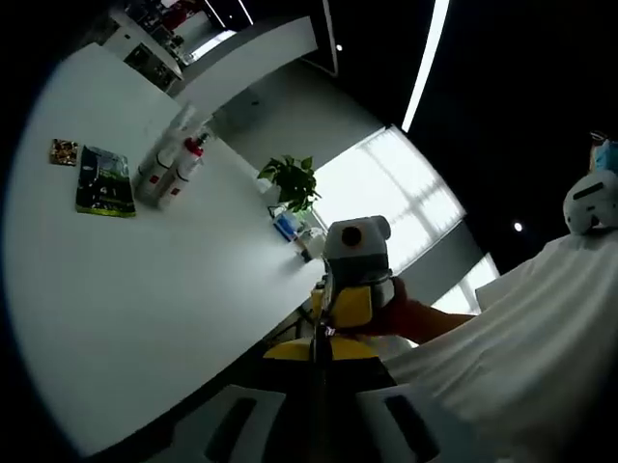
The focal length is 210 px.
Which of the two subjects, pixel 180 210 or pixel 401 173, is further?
pixel 401 173

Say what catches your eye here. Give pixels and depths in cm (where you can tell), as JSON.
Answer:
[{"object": "small square patterned packet", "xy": [63, 151]}, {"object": "flat dark green sachet", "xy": [105, 181]}, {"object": "broad white table", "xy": [146, 288], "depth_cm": 17.7}, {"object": "red cap", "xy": [194, 147], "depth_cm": 26.8}]

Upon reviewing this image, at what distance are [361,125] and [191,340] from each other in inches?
119.64

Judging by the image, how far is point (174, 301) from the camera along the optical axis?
0.212m

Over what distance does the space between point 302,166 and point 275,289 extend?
92.0 cm

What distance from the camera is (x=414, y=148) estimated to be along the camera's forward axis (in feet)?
7.940

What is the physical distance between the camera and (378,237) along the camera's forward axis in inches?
8.93

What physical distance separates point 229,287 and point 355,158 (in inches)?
101.55

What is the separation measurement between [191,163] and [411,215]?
2583mm

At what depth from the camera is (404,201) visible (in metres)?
2.438

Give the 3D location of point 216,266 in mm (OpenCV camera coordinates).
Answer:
(-194, 43, 357)

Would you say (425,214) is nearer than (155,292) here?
No

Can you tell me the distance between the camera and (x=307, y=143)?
8.446 feet

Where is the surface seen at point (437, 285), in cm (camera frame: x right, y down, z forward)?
(158.3, 53.9, 233.6)

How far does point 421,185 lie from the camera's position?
7.914 feet

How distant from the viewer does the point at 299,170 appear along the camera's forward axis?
114.6 cm

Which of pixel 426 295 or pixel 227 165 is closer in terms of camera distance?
pixel 227 165

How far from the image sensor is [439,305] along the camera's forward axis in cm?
232.5
